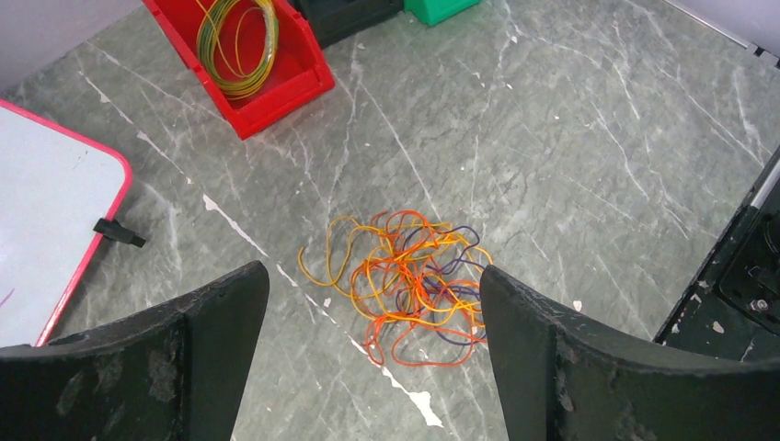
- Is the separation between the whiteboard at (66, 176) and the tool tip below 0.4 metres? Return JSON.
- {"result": true}
